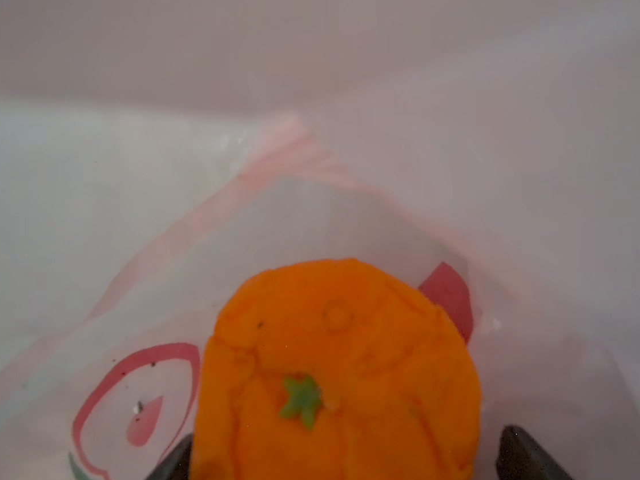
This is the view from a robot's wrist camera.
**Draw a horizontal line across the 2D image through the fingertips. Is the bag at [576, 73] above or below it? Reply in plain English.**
The bag at [576, 73] appears above the fingertips in the 2D image.

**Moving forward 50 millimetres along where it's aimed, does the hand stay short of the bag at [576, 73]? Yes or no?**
Yes.

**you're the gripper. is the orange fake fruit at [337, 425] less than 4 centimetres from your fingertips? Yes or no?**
Yes.

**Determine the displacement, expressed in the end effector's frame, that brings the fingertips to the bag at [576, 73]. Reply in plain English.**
Measured from the fingertips in the gripper's own frame, the bag at [576, 73] lies 8.9 centimetres to the right, 7.1 centimetres up and 9.4 centimetres forward.

